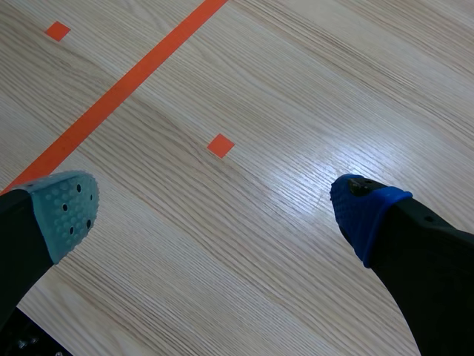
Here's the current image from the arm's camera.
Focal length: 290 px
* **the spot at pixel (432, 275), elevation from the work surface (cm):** 20.3
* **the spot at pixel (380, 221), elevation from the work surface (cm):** 19.0
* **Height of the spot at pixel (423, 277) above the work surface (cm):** 19.9
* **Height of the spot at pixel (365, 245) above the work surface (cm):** 17.9
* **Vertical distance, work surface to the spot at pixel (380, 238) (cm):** 18.6
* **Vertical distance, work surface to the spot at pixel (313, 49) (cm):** 0.0
